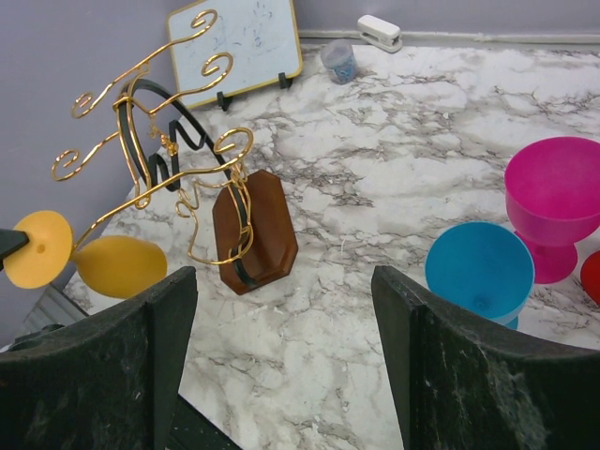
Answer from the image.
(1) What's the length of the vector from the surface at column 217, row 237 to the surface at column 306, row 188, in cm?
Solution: 17.1
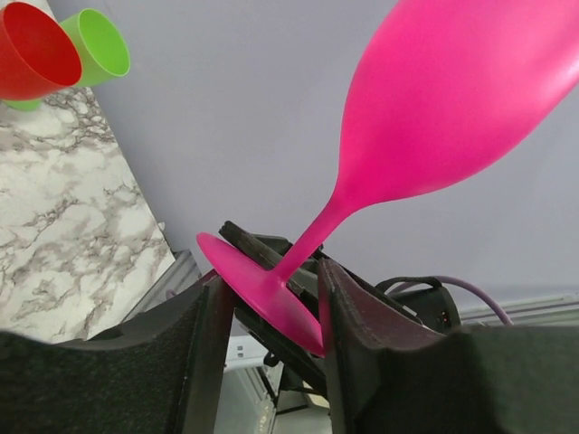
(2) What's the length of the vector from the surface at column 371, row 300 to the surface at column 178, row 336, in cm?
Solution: 5.0
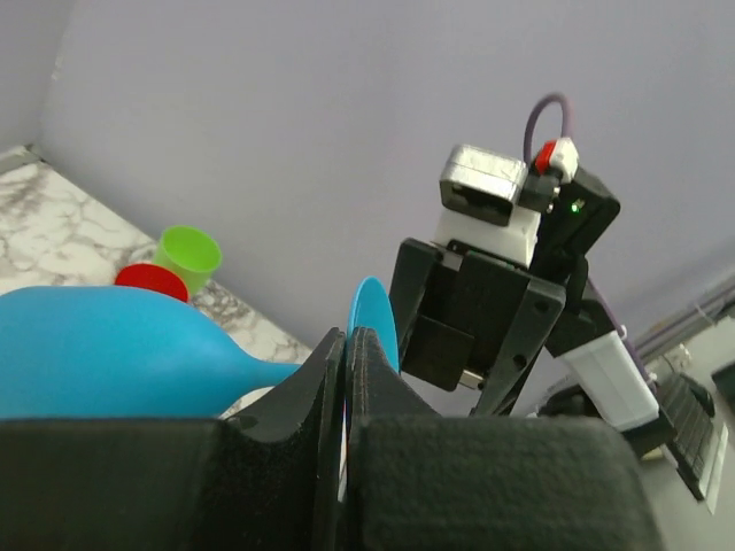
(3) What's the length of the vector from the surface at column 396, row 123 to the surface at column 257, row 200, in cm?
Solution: 27.3
